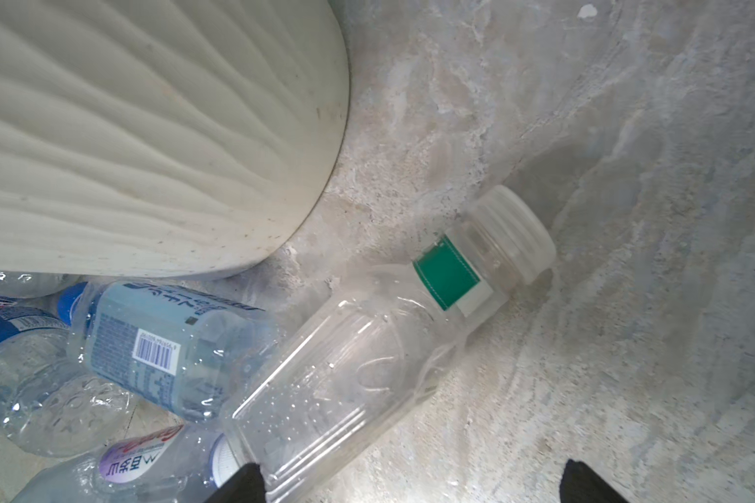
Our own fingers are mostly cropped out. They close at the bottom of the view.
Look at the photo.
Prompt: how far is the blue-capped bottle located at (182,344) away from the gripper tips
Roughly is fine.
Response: 5 in.

